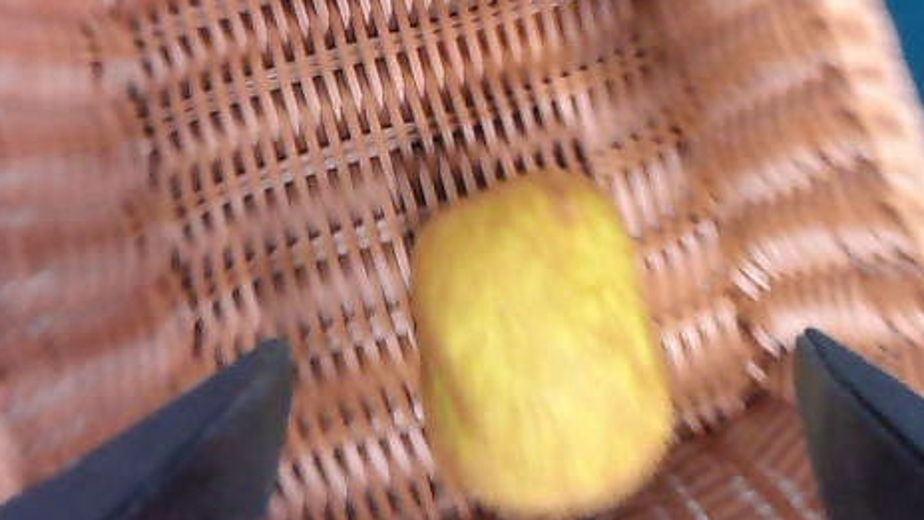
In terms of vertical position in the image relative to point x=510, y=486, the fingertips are further up.
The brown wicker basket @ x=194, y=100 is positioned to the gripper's left.
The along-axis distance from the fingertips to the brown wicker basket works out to 4.2 in.
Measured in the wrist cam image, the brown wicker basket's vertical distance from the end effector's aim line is 0.1 in up.
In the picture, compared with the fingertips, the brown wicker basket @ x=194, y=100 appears higher.
